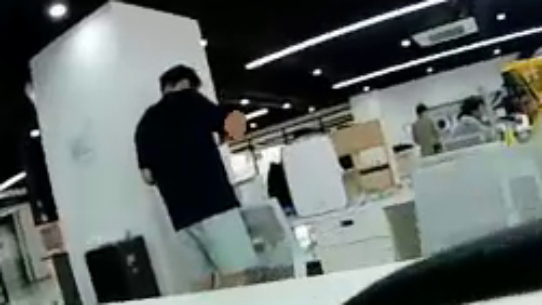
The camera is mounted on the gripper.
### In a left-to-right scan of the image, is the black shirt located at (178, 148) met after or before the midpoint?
before

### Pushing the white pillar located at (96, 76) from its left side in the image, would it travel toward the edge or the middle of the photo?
the middle

